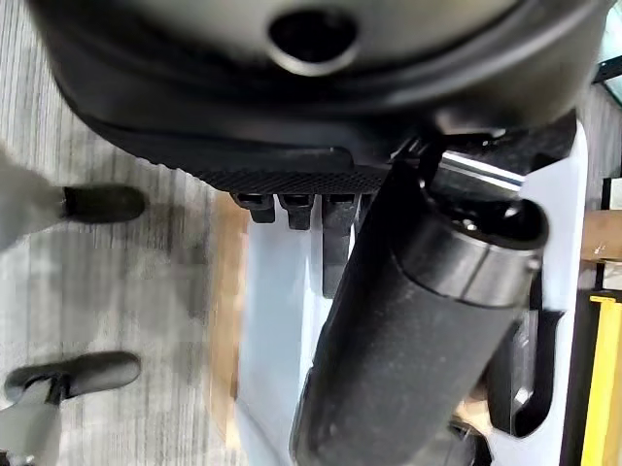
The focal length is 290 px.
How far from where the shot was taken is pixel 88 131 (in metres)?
0.481

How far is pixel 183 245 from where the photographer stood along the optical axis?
22.29 inches

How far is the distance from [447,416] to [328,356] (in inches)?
1.21

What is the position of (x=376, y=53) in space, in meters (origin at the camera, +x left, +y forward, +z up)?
(-0.007, 0.041, 0.027)

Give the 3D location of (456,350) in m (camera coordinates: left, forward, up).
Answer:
(-0.026, 0.059, -0.022)

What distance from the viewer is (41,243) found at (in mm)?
461

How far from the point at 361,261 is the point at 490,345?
32 mm

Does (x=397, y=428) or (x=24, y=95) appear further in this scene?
(x=24, y=95)

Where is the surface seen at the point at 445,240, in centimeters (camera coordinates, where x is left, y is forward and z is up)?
(-2.1, 5.1, 0.1)

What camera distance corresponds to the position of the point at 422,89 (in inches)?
1.71

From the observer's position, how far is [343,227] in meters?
0.149

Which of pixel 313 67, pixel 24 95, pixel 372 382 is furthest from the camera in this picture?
pixel 24 95

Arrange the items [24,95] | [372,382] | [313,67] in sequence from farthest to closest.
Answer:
[24,95] > [372,382] > [313,67]

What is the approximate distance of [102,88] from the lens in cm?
4.8

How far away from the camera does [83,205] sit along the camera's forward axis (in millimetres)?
473

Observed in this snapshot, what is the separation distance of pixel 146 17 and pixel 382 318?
0.061 m

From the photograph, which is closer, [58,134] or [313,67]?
[313,67]

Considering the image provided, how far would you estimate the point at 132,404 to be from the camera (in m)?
0.541

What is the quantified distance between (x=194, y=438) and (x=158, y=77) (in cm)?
74.7

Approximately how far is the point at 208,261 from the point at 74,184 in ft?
0.816

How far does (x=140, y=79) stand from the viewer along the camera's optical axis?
4.6 centimetres

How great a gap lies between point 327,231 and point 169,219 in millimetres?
494

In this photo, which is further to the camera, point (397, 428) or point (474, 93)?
point (397, 428)
